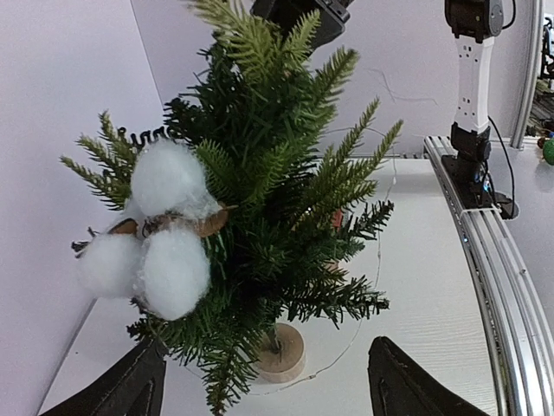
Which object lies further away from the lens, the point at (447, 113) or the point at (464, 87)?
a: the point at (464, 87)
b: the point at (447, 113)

b

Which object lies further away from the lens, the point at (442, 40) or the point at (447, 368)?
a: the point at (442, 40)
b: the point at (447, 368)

a

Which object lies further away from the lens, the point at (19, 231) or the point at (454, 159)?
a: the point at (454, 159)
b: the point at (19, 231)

a

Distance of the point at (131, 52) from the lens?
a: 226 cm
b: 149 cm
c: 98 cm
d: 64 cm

d

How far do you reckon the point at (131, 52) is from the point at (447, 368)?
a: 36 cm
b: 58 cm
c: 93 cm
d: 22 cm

c

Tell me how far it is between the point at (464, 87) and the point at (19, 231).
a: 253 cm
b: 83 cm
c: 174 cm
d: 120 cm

b

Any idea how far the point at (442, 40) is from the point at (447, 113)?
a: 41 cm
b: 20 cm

b

